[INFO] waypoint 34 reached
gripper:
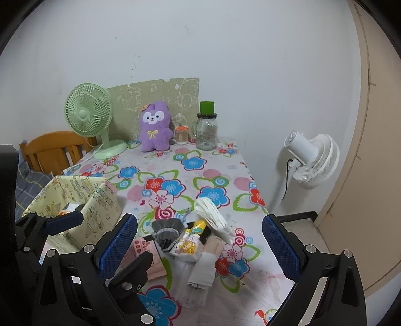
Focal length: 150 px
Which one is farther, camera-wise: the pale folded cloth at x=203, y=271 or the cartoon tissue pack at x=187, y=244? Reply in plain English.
Measured from the camera, the farther of the pale folded cloth at x=203, y=271 and the cartoon tissue pack at x=187, y=244 is the cartoon tissue pack.

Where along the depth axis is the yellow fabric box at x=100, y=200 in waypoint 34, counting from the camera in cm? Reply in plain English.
The yellow fabric box at x=100, y=200 in waypoint 34 is at a depth of 24.4cm.

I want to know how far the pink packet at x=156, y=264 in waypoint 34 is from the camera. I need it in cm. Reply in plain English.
The pink packet at x=156, y=264 in waypoint 34 has a depth from the camera of 22.0cm.

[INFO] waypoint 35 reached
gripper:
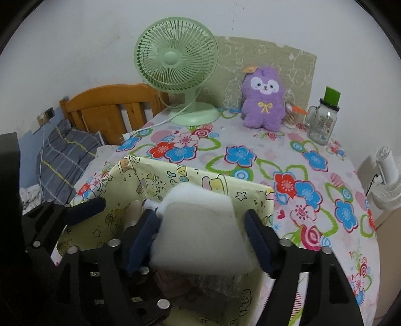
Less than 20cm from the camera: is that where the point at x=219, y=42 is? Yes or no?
no

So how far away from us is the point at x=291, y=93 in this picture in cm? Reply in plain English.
The range from the camera to the point at x=291, y=93 is 43.9cm.

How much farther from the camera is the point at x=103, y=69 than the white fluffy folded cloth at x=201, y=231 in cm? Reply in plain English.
The difference in camera distance, the point at x=103, y=69 minus the white fluffy folded cloth at x=201, y=231, is 43.8cm.

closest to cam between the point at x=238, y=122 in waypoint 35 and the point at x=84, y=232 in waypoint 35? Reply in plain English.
Between the point at x=238, y=122 in waypoint 35 and the point at x=84, y=232 in waypoint 35, the one that comes first in depth is the point at x=84, y=232 in waypoint 35.

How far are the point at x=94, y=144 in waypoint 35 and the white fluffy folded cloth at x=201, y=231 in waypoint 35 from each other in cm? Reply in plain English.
The segment joining the point at x=94, y=144 in waypoint 35 and the white fluffy folded cloth at x=201, y=231 in waypoint 35 has a length of 93.1cm.

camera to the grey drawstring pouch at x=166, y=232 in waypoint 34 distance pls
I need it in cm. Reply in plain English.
In camera coordinates, the grey drawstring pouch at x=166, y=232 in waypoint 34 has a depth of 24.7cm.

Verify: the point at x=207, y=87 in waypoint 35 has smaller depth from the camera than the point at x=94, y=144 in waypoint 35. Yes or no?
yes

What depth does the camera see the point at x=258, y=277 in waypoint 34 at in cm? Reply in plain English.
The picture puts the point at x=258, y=277 in waypoint 34 at a depth of 20.1cm.

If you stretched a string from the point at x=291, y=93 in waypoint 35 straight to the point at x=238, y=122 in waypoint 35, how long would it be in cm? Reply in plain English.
The segment joining the point at x=291, y=93 in waypoint 35 and the point at x=238, y=122 in waypoint 35 has a length of 24.5cm.

